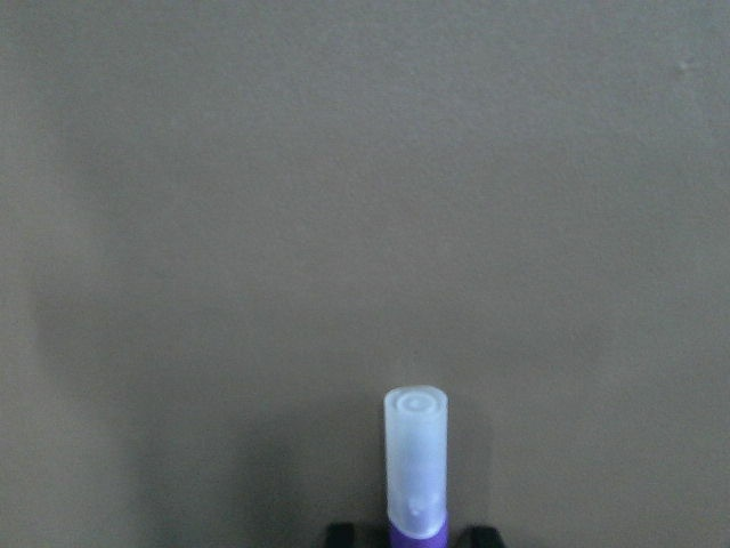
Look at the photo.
From the camera, how far is the spot at pixel (517, 283)? I need it in cm. Tell me briefly. 12.9 cm or so.
Along the viewing direction, how far away is the spot at pixel (580, 317)? I need it in cm. Tell me briefly. Around 13.1 cm.
how far between the spot at pixel (542, 411) and the spot at pixel (580, 317)
I need it in cm. Tell me briefly. Around 2.8 cm, point to point.
distance camera the spot at pixel (631, 285)
I need it in cm. Tell me briefly. Roughly 12.9 cm from the viewpoint.
How distant is the spot at pixel (516, 18) from the spot at pixel (517, 283)? I need it in cm. Tell me briefly. Roughly 5.9 cm.
What's the range from the camera to the spot at pixel (516, 18)? I need it in cm. Answer in a sentence. It's roughly 11.1 cm from the lens.
